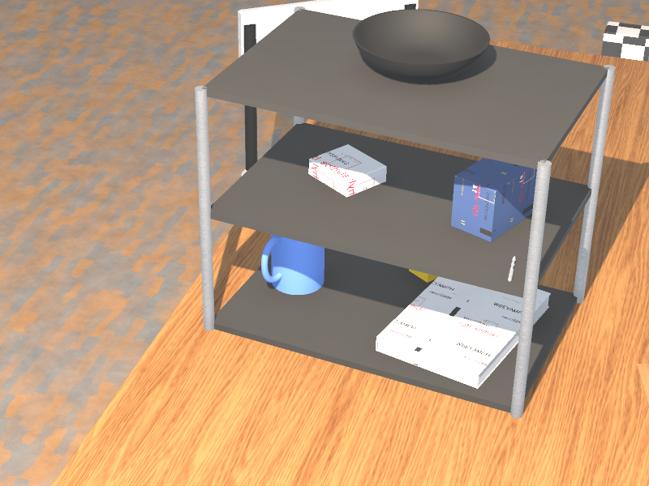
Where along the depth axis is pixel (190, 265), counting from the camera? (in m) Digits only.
3.75
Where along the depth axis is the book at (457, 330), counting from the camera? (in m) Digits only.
1.98
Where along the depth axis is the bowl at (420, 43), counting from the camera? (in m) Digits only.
1.94
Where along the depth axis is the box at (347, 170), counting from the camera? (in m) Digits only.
1.98
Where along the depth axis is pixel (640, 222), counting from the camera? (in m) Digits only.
2.31
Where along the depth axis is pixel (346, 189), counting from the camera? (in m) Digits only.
1.96
